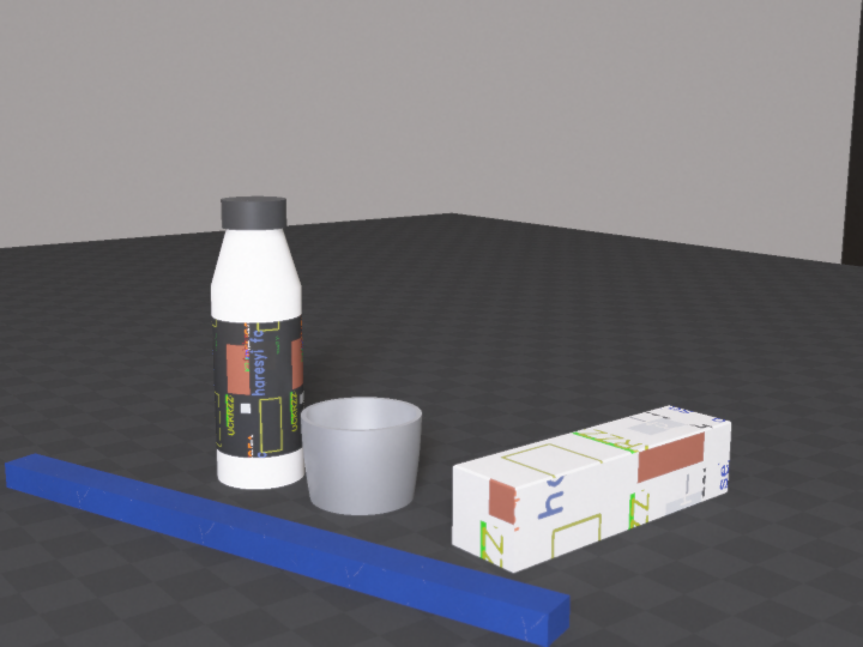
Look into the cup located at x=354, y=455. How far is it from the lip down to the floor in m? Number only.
0.032
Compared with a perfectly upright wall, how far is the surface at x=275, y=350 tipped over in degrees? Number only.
0
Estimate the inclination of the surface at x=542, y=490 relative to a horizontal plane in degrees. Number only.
90
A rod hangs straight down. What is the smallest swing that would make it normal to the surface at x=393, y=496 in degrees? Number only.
82
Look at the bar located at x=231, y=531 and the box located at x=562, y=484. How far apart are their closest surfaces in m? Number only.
0.027
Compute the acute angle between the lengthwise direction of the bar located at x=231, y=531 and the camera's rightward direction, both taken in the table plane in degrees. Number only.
33
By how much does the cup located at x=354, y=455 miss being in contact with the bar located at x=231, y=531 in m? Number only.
0.039
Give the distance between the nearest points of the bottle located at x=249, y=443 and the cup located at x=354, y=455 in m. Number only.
0.011
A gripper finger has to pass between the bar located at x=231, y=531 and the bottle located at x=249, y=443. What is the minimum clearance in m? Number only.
0.041
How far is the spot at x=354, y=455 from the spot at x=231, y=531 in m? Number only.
0.064
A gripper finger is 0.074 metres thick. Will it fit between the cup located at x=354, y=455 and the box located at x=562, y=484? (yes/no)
no
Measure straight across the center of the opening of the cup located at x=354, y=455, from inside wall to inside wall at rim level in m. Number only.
0.050
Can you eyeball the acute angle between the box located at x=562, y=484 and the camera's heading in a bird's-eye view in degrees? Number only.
50
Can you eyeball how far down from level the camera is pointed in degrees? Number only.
12
